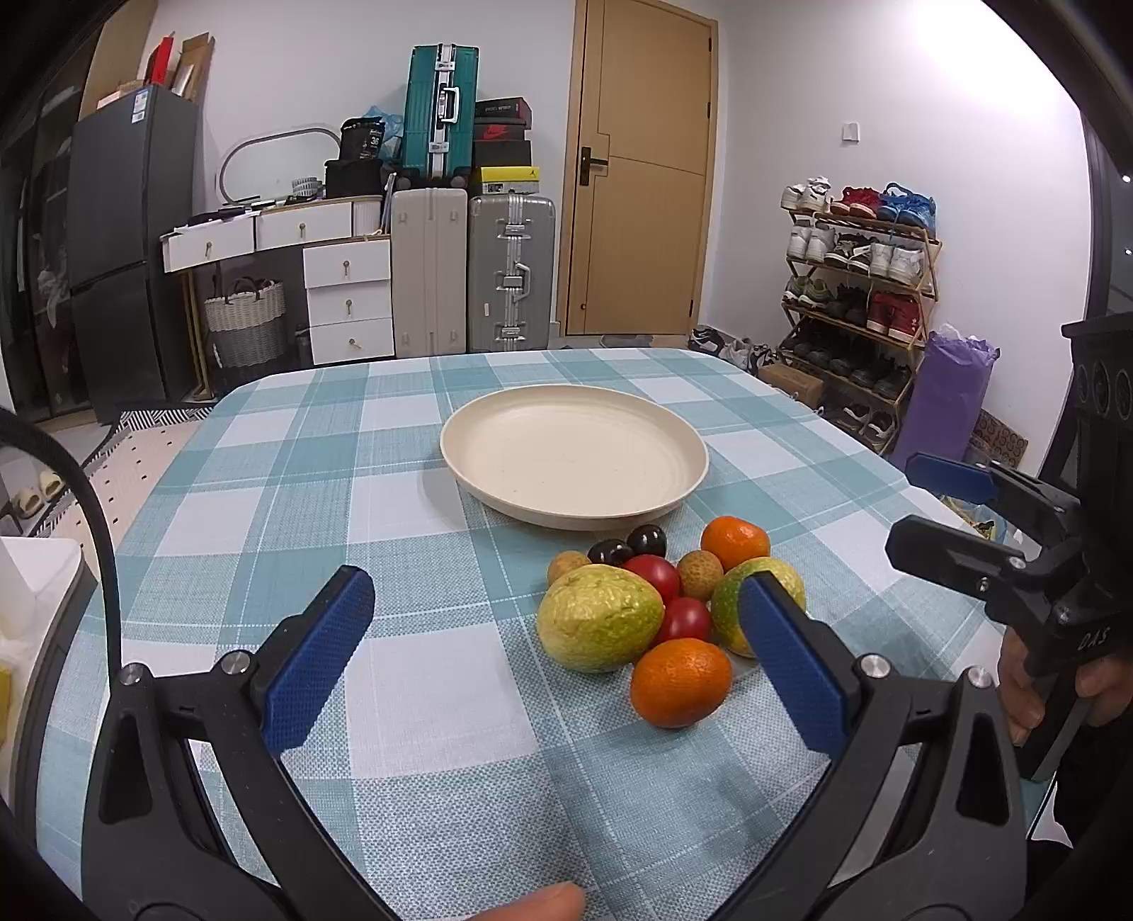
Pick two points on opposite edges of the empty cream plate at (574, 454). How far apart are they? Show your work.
Real size ≈ 20.1 cm
Opposite edges: (448, 420), (692, 493)
Size in the image = sqrt((692 - 448)^2 + (493 - 420)^2) = 255 px
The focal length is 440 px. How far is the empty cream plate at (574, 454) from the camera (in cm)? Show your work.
Distance from the camera = focal length * real size / size in the image = 440 * 20.1 / 255 = 34.7 cm
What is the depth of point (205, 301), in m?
1.360
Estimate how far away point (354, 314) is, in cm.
157.9
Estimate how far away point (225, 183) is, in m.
1.349
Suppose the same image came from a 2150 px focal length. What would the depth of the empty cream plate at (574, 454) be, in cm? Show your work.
Distance from the camera = focal length * real size / size in the image = 2150 * 20.1 / 255 = 169.5 cm
